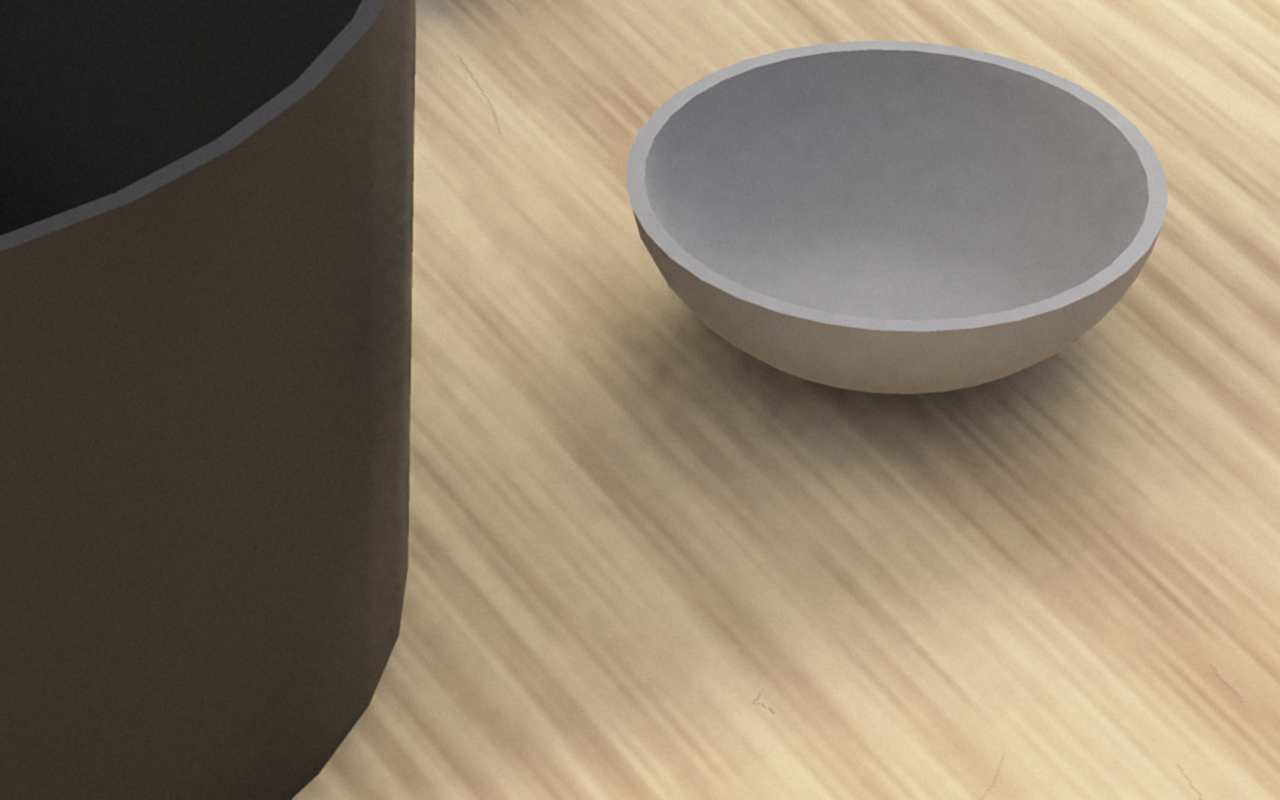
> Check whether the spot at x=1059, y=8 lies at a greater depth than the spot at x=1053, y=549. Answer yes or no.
Yes
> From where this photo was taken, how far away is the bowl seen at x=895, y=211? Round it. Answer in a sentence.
In this image, the depth of the bowl seen at x=895, y=211 is roughly 76cm.
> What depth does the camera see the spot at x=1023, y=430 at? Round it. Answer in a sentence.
The distance from the camera to the spot at x=1023, y=430 comes out to 72cm.
